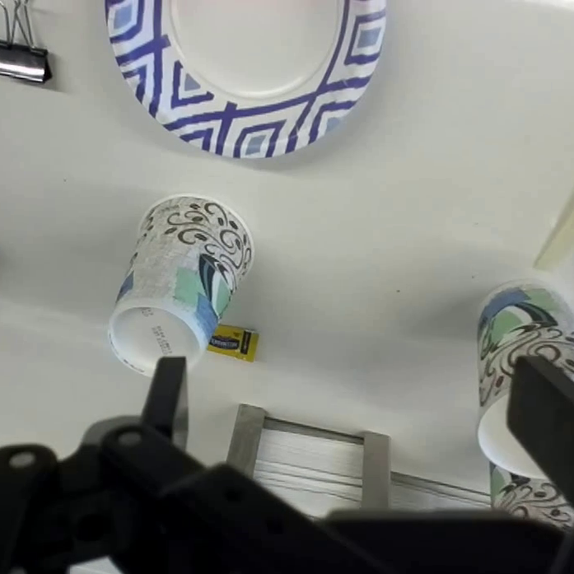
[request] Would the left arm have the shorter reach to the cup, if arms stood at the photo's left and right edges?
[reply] yes
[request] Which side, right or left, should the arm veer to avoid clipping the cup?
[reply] right
